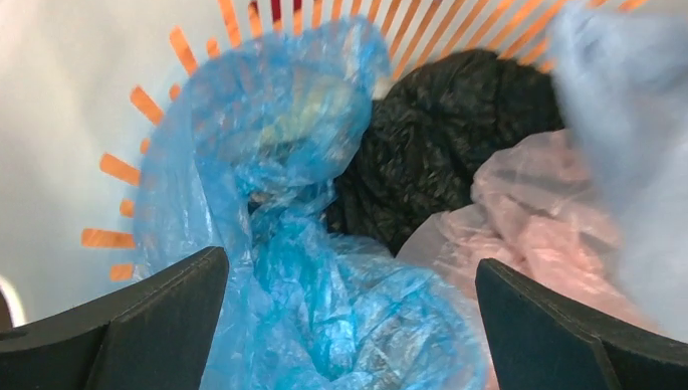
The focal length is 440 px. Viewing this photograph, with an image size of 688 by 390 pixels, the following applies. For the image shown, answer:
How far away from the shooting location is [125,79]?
0.150m

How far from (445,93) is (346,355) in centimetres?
19.6

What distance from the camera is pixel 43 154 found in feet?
0.391

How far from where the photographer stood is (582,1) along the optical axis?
0.236m

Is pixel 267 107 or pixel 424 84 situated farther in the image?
pixel 424 84

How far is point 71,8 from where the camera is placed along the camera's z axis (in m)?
0.113

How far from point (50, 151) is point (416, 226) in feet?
0.796

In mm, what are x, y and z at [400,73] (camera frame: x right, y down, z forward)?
(44, -94, 341)

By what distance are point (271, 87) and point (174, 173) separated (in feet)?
0.261

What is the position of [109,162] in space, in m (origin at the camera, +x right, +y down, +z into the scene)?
(-0.084, -0.012, 0.158)

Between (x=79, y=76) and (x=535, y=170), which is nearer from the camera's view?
(x=79, y=76)

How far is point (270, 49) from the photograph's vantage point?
221 mm

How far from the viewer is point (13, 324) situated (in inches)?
4.55

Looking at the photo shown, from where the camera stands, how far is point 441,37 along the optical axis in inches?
11.79

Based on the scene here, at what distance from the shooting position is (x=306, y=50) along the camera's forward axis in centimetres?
24.0

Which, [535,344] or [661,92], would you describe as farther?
[661,92]
